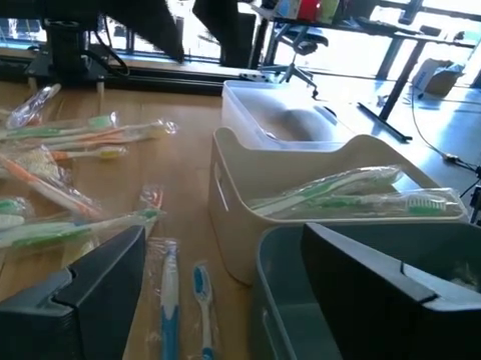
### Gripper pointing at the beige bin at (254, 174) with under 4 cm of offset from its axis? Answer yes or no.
no

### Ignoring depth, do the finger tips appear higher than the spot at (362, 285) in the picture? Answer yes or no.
yes

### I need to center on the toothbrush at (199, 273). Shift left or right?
left

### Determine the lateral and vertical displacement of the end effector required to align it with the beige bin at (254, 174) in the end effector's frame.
right 4.9 cm, down 6.4 cm

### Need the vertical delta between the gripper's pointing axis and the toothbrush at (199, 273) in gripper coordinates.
down 10.5 cm

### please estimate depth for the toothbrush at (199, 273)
25.8 cm

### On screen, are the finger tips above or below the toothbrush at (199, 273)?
above

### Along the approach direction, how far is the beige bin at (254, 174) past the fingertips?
24.1 cm

